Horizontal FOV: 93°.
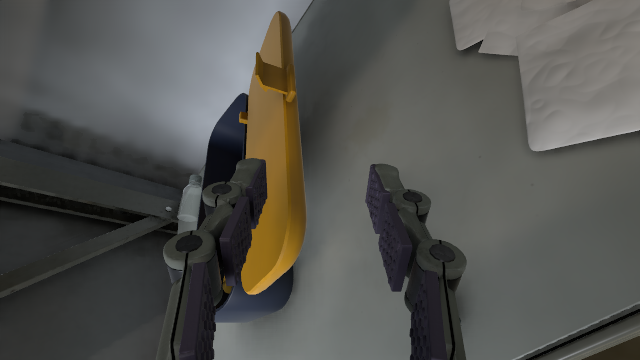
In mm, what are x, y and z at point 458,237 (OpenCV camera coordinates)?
(84, 35, 184)

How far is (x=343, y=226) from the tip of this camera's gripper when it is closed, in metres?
0.127

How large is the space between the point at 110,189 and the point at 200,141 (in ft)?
0.694

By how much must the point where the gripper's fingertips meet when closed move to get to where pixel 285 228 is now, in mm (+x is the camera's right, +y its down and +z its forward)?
(-18, 18, 30)

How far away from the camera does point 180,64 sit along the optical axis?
59.1 cm

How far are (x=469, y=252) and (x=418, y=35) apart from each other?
0.623 feet

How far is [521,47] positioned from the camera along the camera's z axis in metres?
0.187

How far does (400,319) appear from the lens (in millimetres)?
196

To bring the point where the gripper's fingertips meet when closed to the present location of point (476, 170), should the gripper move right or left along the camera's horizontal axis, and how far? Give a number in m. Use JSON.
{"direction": "right", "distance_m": 0.099}

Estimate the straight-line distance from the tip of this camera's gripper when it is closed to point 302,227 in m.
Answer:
0.039

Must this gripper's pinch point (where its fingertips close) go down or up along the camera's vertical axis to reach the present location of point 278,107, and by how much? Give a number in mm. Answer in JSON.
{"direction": "up", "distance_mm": 64}

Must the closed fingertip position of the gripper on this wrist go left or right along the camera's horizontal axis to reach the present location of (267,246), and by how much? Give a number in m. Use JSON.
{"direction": "left", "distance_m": 0.032}

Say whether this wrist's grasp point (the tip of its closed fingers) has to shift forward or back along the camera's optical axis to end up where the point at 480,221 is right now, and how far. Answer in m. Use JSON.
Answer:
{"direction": "forward", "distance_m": 0.037}

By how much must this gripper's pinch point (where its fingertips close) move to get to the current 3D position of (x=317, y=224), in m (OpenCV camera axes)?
(-0.001, 0.034, 0.149)

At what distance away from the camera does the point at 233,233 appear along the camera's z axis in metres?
0.100

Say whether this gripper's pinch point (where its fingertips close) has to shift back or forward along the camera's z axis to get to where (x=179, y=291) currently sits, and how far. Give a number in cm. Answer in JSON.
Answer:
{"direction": "back", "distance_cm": 6.1}

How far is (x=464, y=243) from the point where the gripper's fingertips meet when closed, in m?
0.101

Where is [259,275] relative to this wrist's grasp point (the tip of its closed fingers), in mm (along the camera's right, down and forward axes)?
(-38, 54, 58)

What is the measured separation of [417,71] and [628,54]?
130 millimetres

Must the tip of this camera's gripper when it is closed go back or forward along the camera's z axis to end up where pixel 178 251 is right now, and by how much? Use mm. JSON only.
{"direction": "back", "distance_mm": 50}
